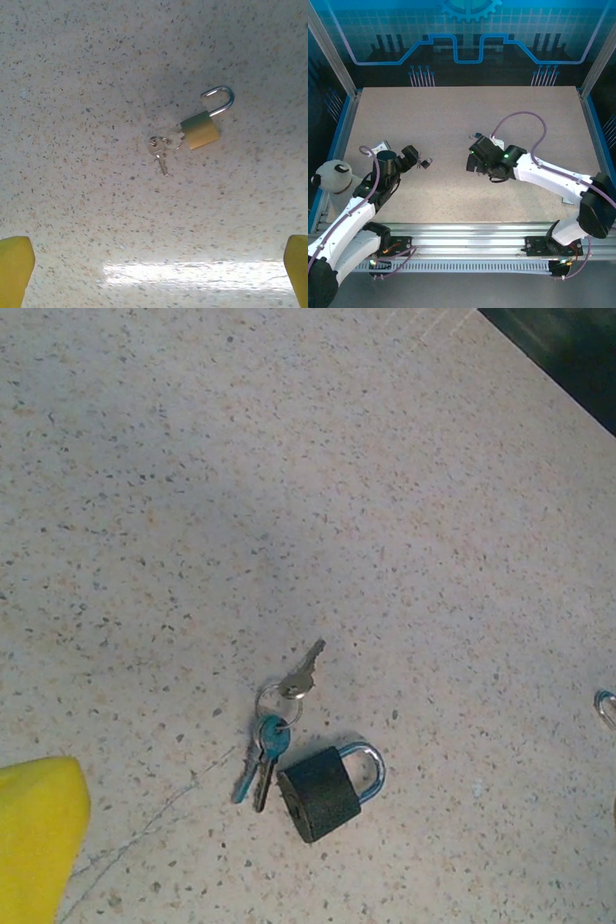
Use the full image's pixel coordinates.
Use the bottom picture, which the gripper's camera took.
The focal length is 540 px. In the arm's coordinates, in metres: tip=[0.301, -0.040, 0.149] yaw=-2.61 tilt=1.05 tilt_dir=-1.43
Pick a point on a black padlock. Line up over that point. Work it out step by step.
Black padlock: at (322, 792)
Spot straight below the gripper: (144, 824)
Gap right in the picture ≈ 0.068 m
Gap up in the picture ≈ 0.016 m
Picture right, in the arm's axes = (cos(yaw), sin(yaw)) = (cos(-2.61), sin(-2.61)) = (-0.862, -0.507)
Picture up, in the arm's axes = (-sin(yaw), cos(yaw)) = (0.507, -0.862)
Move = gap right × picture right + gap up × picture up = 0.068 × (-0.862, -0.507) + 0.016 × (0.507, -0.862) = (-0.051, -0.048) m
New position = tip + move = (0.301, -0.040) + (-0.051, -0.048) = (0.250, -0.088) m
Distance to move = √((-0.051)² + (-0.048)²) = 0.070 m
Lined up to begin with (within 0.02 m)? 0.070 ≥ 0.02, so no
